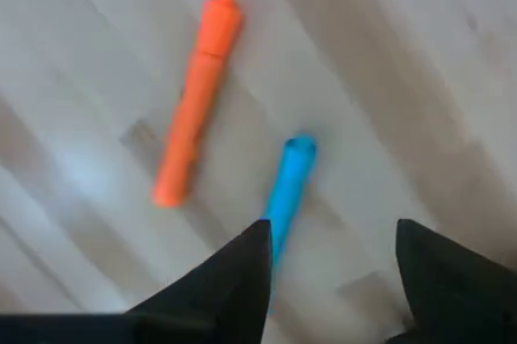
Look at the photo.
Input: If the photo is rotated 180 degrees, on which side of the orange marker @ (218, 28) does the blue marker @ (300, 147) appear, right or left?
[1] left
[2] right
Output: 1
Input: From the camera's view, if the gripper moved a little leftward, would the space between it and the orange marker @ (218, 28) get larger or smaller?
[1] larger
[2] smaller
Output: 2
